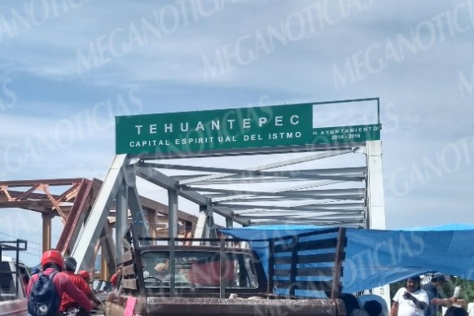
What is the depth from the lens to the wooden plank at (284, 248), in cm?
915.2
